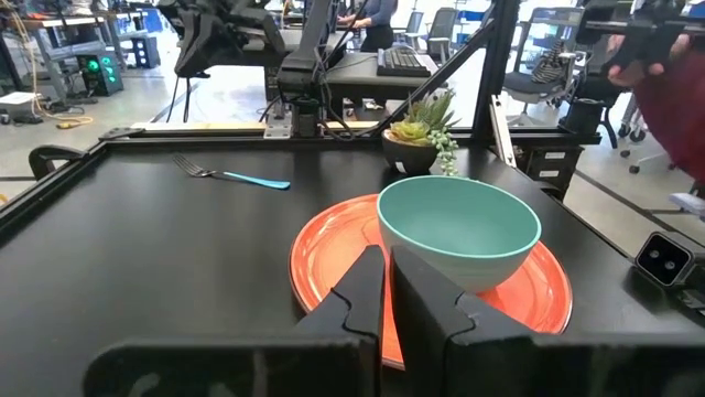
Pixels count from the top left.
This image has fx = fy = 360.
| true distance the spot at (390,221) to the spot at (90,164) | 52cm |
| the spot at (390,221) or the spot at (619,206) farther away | the spot at (619,206) |
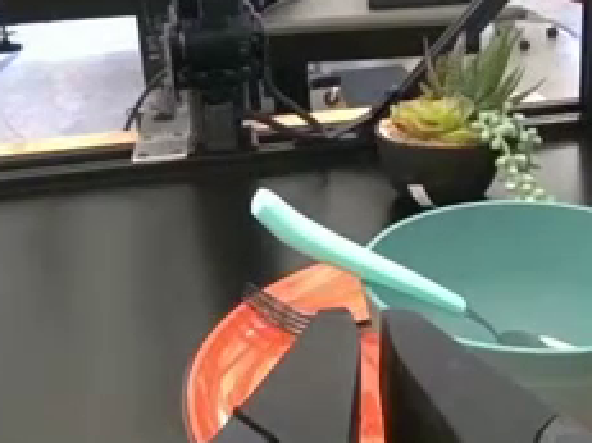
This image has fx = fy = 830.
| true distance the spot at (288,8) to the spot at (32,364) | 75cm |
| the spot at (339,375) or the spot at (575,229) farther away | the spot at (575,229) |
